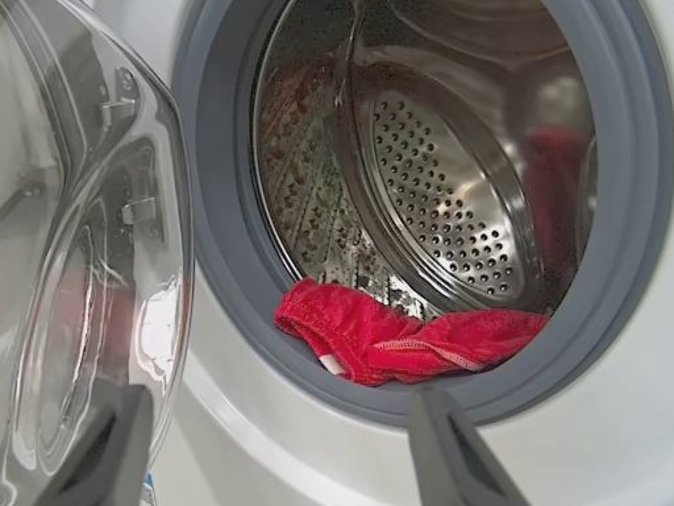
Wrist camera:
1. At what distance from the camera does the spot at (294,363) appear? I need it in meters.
0.483 m
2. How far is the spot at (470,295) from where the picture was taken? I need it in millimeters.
766 mm
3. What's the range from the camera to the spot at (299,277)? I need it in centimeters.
55.4 cm
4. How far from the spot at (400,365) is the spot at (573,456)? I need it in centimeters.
12.7 cm
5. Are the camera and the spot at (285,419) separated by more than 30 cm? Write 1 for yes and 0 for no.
1
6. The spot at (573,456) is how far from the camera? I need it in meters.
0.376 m
